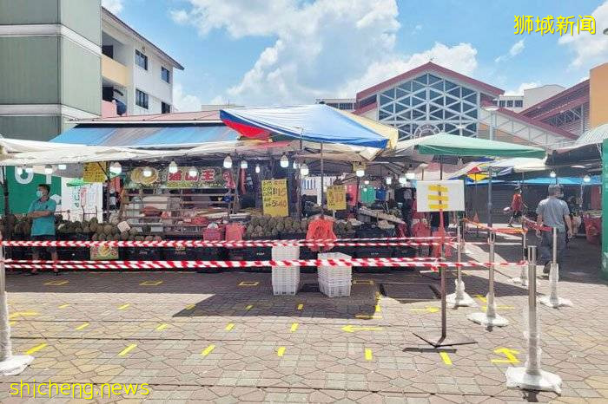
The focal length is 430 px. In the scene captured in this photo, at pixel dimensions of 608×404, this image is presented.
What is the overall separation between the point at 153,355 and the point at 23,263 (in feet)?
25.4

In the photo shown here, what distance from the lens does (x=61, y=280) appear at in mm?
9609

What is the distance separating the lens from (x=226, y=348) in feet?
17.1

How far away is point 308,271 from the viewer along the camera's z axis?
1005cm

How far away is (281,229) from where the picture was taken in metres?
10.3

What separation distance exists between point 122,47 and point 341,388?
116 ft

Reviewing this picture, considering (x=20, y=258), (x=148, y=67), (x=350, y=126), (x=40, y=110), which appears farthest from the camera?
(x=148, y=67)

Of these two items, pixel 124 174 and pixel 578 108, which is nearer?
pixel 124 174

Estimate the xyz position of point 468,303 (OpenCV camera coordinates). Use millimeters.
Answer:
(2756, 1709, 7215)

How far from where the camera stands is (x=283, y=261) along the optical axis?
24.4ft

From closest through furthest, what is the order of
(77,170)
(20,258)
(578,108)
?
1. (20,258)
2. (77,170)
3. (578,108)

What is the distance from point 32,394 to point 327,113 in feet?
25.0

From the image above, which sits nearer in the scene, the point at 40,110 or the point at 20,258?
the point at 20,258

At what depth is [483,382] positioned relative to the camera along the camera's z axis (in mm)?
4297

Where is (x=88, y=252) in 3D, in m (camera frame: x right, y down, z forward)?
(-5.58, 1.31, 11.13)

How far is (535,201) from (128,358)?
1355 inches

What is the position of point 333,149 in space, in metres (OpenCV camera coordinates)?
(0.72, -1.26, 10.35)

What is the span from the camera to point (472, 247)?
50.7 feet

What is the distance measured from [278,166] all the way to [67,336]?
958cm

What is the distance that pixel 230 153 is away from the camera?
11.6 metres

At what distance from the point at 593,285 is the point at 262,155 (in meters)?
8.58

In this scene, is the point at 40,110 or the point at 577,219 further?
the point at 40,110

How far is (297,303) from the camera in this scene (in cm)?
726
